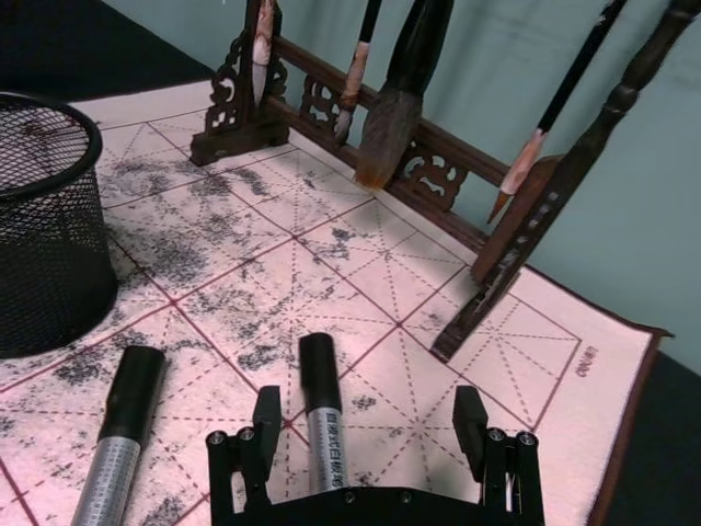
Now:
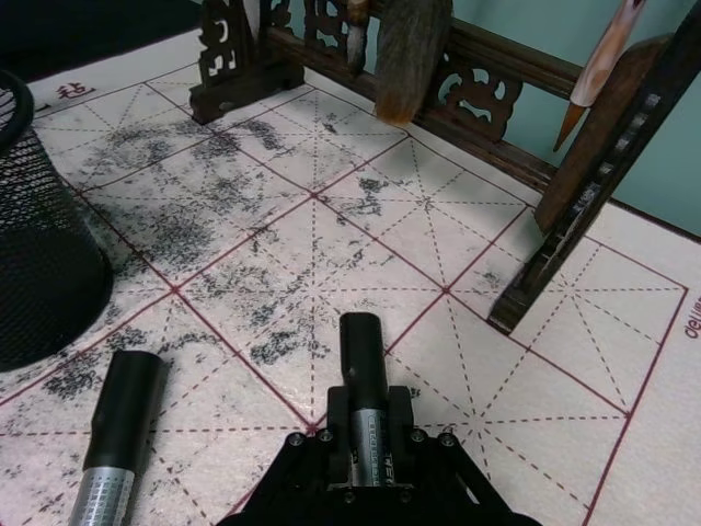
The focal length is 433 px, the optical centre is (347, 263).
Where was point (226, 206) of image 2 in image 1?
[219, 238]
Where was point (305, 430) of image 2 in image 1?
[282, 424]
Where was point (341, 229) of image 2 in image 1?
[316, 267]
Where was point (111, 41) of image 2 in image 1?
[116, 81]
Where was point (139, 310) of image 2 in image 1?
[141, 317]
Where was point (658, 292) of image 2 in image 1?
[560, 340]
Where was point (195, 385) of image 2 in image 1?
[190, 382]
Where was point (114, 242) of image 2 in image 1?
[119, 257]
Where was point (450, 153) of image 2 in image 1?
[407, 216]
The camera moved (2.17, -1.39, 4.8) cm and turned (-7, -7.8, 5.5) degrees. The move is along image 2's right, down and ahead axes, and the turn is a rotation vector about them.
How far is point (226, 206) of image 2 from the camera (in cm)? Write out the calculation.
Match in image 1: (219, 238)
Lens distortion: small
Without the rotation = (219, 238) rotated by (7, 7.8, -5.5) degrees = (275, 195)
Disparity in x = 275 - 226 = 49 px
Pixels from centre = 275 - 347 = -72 px
Depth = (focal length · move right - pixels from centre · move ahead) / disparity = (433 · 2.17 - (-72) · 4.8) / 49 = (939.61 - (-345.6)) / 49 = 1285.21 / 49 = 26.2 cm
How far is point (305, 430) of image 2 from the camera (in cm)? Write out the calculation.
Match in image 1: (282, 424)
Lens distortion: small
Without the rotation = (282, 424) rotated by (7, 7.8, -5.5) degrees = (355, 367)
Disparity in y = 367 - 430 = -63 px
Pixels from centre = 367 - 263 = 104 px
Depth = (focal length · move down - pixels from centre · move ahead) / disparity = (433 · (-1.39) - 104 · 4.8) / (-63) = (-601.87 - 499.2) / (-63) = -1101.07 / (-63) = 17.5 cm
